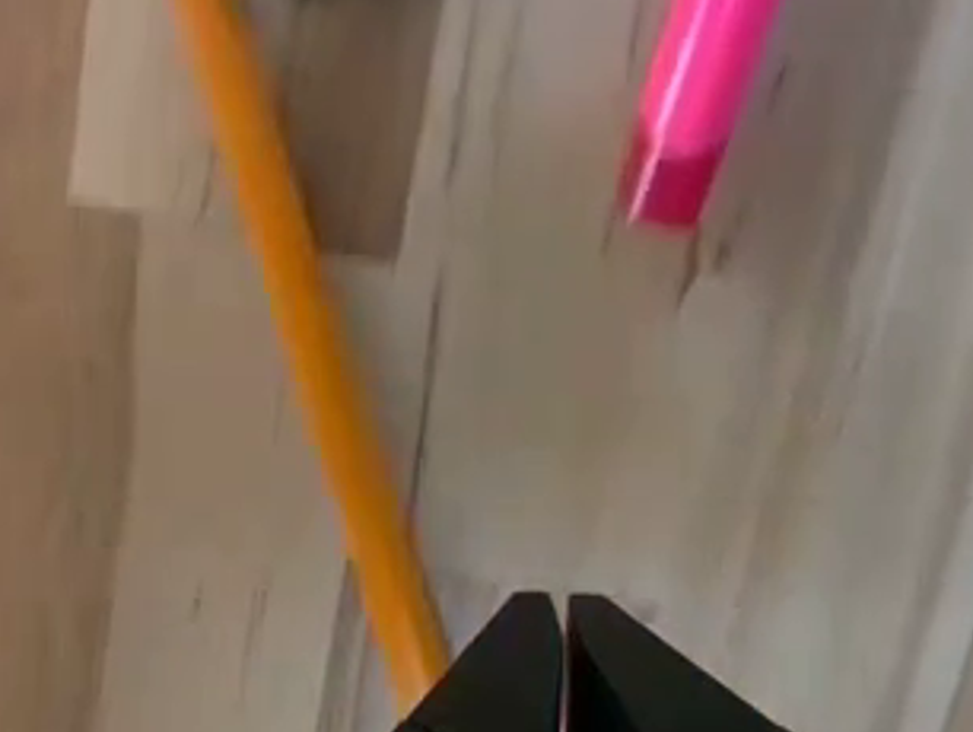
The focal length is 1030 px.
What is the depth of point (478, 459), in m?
0.142
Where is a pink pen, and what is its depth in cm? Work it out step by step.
Pixel: (682, 160)
Edges: (662, 32), (755, 65)
Size in pixels = √((755 − 662)² + (65 − 32)²) = 99 px
Actual size ≈ 1.2 cm
Distance from the camera = focal length × actual size ÷ size in pixels = 1030 × 1.2 ÷ 99 = 12.5 cm
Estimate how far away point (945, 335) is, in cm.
13.4
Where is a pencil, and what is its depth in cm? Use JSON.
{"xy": [214, 39], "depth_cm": 12.7}
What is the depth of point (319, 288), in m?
0.135
